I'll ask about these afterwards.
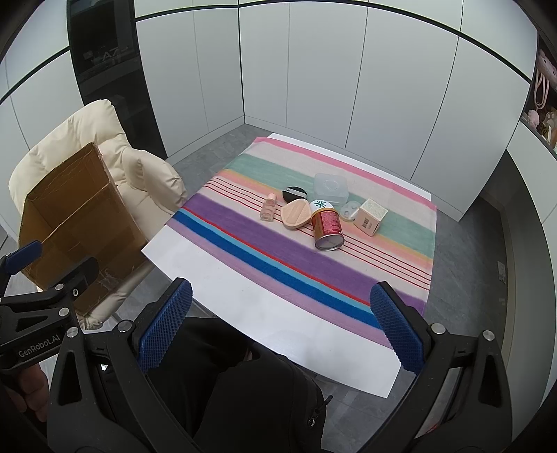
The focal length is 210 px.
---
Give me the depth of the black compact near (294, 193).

47.5 centimetres.

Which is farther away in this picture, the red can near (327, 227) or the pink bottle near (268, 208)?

The pink bottle.

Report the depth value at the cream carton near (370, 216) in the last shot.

39.4 centimetres.

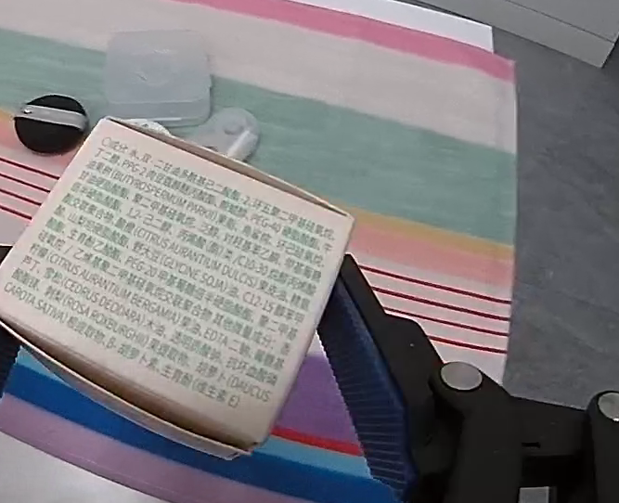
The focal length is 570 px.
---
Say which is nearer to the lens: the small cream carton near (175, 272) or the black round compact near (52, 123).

The small cream carton.

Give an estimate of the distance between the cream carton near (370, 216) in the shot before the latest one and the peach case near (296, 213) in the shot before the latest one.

15.0 centimetres.

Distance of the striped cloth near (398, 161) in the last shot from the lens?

42.3 centimetres.

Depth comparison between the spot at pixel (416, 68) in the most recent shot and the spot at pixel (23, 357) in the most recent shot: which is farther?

The spot at pixel (416, 68) in the most recent shot.

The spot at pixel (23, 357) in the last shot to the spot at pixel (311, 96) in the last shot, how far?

28.6 centimetres.

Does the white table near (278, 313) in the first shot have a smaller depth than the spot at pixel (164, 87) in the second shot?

Yes.

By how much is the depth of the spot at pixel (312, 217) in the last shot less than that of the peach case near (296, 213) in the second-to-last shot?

33.4 centimetres.

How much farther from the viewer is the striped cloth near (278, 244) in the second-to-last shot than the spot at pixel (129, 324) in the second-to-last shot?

34.8 centimetres.

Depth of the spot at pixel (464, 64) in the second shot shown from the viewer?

48.2 centimetres.

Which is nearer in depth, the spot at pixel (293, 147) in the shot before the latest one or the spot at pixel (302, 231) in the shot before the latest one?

The spot at pixel (302, 231) in the shot before the latest one.

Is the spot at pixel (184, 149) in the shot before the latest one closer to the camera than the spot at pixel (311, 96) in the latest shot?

No.

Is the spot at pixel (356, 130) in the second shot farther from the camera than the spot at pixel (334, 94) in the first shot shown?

No.

